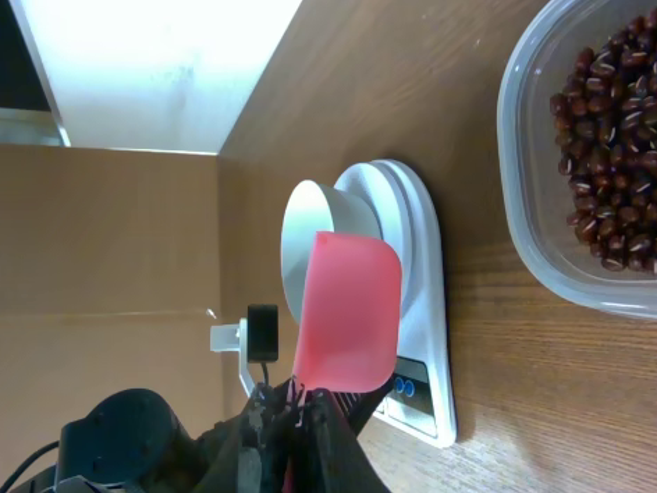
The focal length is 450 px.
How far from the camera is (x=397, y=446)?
1.313ft

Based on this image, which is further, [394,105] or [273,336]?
[394,105]

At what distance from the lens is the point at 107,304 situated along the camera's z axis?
1038 mm

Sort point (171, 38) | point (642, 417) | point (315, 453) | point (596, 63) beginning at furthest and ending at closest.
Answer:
point (171, 38)
point (642, 417)
point (596, 63)
point (315, 453)

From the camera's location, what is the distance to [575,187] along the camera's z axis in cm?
18.5

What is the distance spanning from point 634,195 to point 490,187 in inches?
5.25

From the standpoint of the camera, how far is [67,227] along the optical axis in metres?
1.034

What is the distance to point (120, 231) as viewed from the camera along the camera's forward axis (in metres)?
1.076

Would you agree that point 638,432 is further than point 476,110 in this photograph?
No

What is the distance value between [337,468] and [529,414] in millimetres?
249

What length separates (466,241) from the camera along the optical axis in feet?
1.053

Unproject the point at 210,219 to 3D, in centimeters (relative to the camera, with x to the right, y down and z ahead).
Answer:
(-30.7, -7.1, 116.1)

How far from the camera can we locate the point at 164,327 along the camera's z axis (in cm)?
107.7

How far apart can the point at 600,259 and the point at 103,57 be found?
0.793 meters

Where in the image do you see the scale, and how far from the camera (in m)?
(425, 286), 0.327 m

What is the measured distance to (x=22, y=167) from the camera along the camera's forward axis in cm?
102.0

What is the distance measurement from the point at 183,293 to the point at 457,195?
91.2 centimetres

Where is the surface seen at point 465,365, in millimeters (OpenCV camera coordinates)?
(95, 83, 320)
